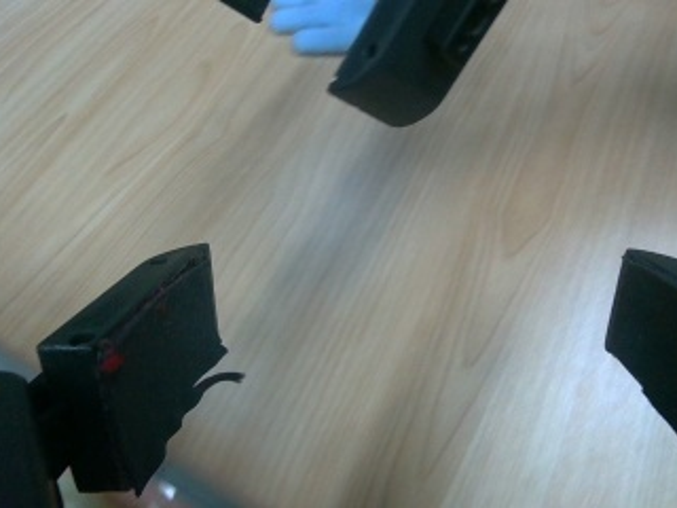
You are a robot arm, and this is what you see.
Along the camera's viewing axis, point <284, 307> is 22.3 cm out.
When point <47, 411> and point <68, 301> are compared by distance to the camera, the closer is point <47, 411>.
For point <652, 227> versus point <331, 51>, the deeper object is point <331, 51>.
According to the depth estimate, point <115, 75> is 31.4 cm from the camera.
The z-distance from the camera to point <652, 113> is 25.1 cm.
